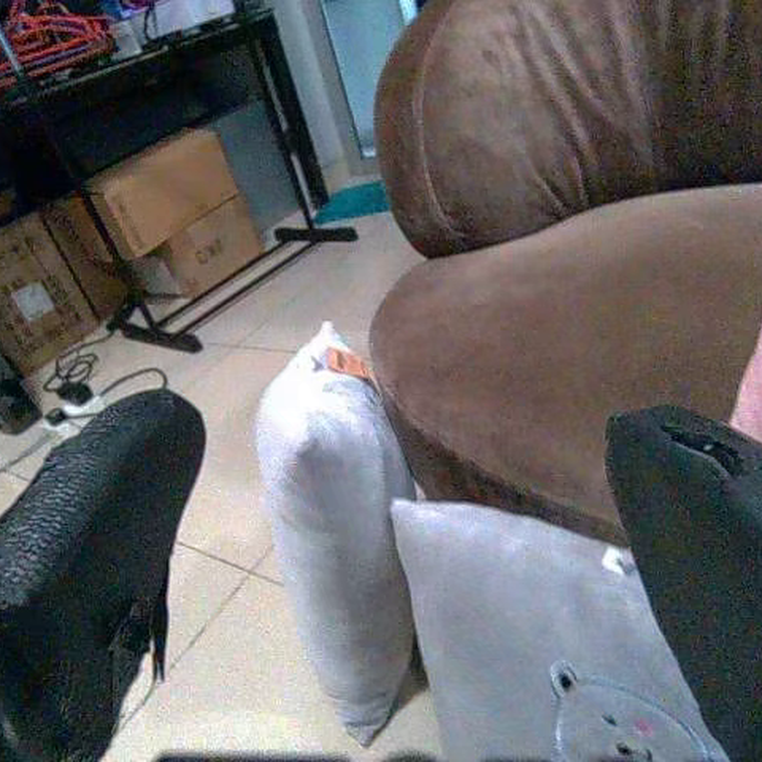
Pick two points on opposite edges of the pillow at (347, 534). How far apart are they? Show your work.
Real span ≈ 43.5 cm
Opposite edges: (308, 344), (386, 721)
Apparent span = √((386 − 308)² + (721 − 344)²) = 385 px
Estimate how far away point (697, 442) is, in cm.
8.0
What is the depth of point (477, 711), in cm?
42.0
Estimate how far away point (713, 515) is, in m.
0.074
